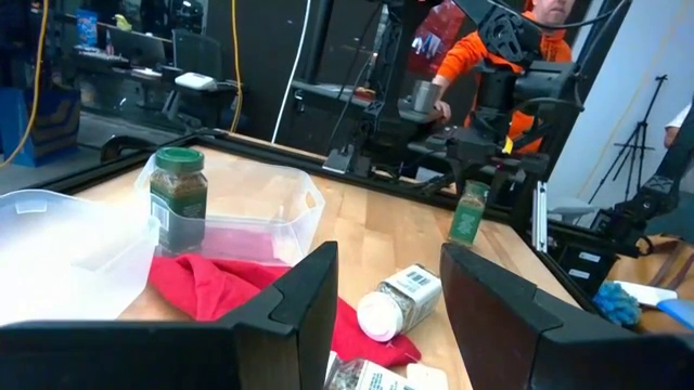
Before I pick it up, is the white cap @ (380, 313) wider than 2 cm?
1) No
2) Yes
2
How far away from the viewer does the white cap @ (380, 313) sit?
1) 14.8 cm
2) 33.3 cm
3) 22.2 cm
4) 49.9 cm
2
